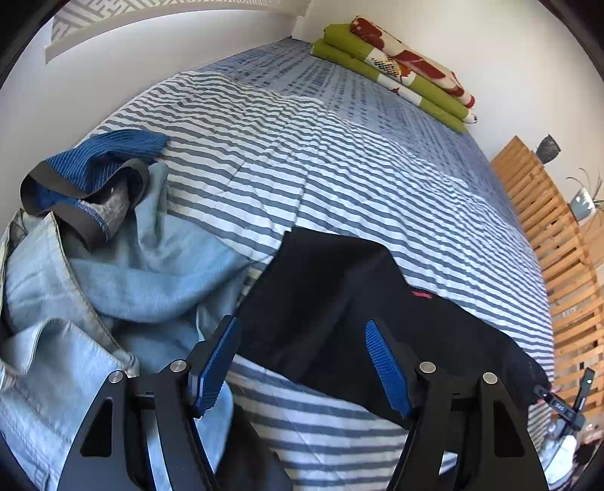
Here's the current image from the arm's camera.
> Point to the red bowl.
no red bowl visible
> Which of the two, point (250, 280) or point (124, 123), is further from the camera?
point (124, 123)
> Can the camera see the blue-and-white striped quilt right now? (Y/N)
Y
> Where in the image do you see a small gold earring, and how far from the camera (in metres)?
not in the image
